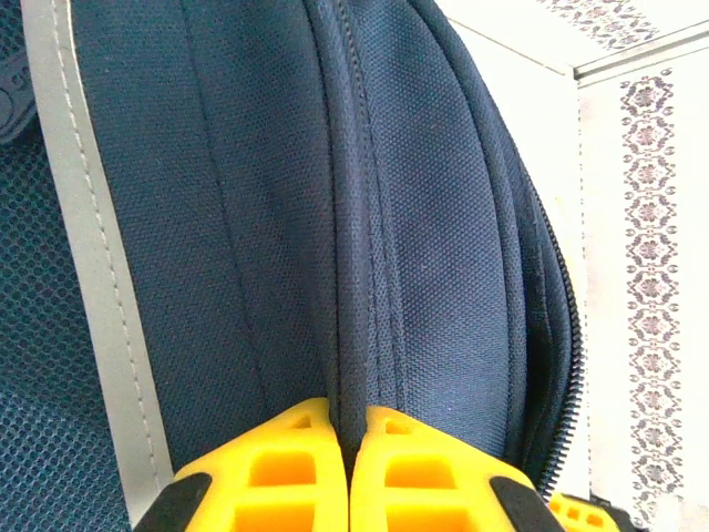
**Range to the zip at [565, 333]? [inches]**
4.4

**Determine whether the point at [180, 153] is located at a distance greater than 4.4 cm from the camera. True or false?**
True.

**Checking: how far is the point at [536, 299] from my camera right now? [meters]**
0.114

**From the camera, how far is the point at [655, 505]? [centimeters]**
69.0

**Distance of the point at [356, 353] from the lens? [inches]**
3.0

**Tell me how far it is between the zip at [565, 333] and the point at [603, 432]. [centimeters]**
78.3

